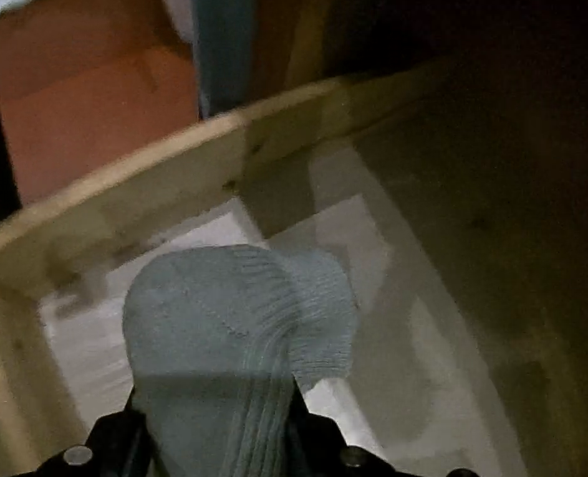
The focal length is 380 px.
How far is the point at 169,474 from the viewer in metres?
0.079

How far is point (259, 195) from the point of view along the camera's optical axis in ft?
0.769

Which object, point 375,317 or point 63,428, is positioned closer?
point 63,428

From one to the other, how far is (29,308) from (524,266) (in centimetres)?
33.2

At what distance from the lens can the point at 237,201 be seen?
0.231 metres

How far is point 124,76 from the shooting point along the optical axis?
55.3 centimetres

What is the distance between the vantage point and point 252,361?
86 millimetres

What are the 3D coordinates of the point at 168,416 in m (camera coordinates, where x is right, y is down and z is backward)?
(-0.029, 0.043, -0.081)

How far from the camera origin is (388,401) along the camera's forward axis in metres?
0.203

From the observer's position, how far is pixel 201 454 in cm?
7.9

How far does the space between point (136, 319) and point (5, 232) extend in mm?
109

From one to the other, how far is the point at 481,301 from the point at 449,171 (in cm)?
9.8

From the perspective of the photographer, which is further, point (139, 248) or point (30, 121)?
point (30, 121)

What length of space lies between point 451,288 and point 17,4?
3.276 feet

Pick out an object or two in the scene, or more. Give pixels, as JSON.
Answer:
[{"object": "open wooden drawer", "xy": [121, 198]}, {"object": "dark table underside", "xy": [533, 37]}]

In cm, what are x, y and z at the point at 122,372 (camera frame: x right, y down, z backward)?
(-9.1, 7.2, -18.2)

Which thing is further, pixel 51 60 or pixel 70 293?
pixel 51 60

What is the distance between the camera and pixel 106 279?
0.658 feet
